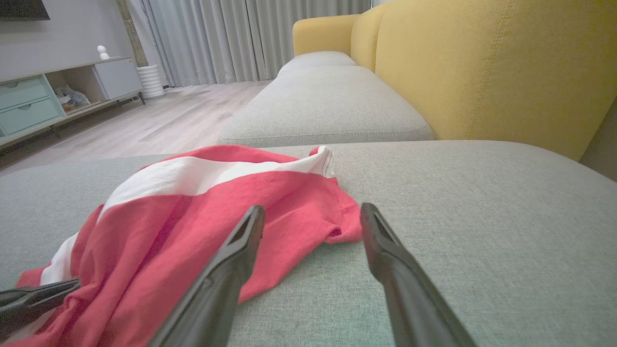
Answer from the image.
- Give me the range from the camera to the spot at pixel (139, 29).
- approximately 2933 millimeters
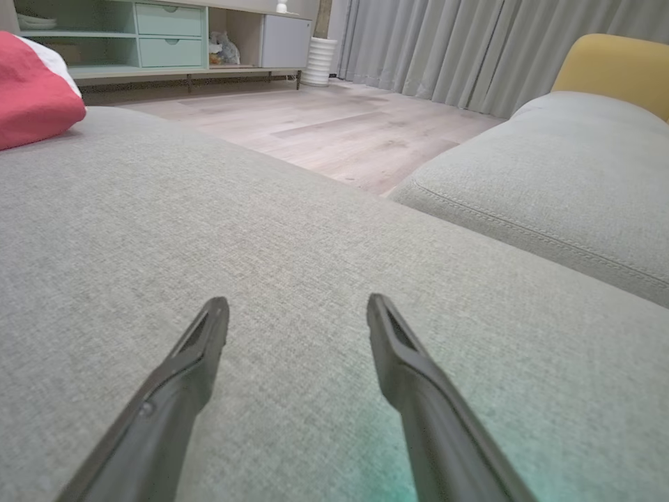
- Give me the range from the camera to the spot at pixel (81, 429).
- approximately 81 millimeters
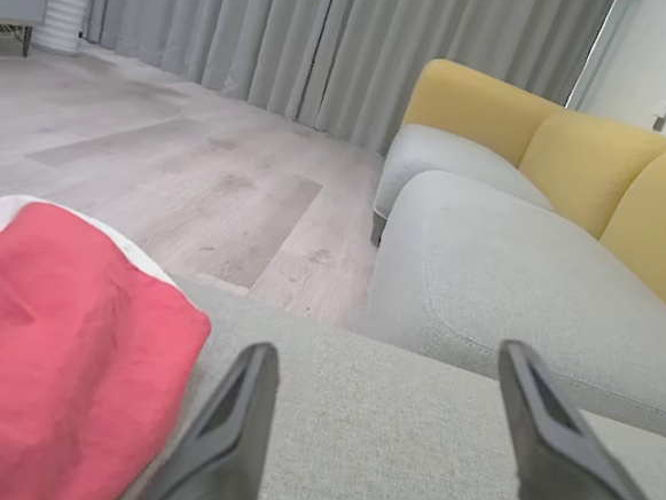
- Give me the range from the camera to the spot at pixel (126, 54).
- approximately 3689 millimeters
